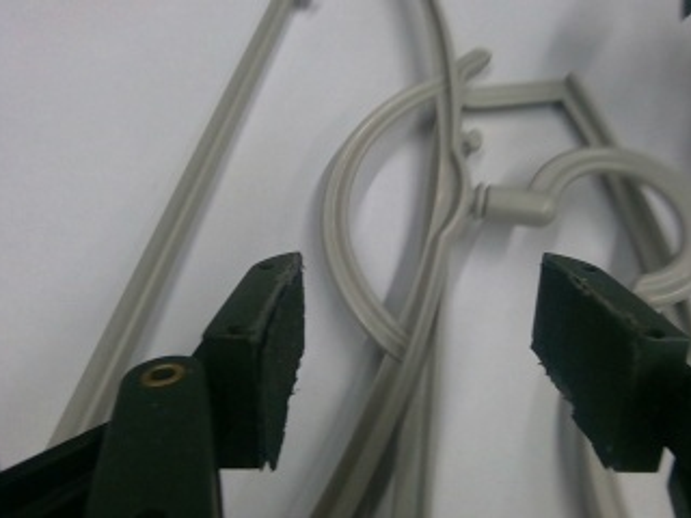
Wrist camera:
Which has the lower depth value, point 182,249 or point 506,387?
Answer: point 506,387
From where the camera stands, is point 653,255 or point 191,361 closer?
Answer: point 191,361
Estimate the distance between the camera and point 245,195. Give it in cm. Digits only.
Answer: 19
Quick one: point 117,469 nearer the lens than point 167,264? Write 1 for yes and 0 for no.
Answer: 1
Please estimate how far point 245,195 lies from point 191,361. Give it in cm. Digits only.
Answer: 13
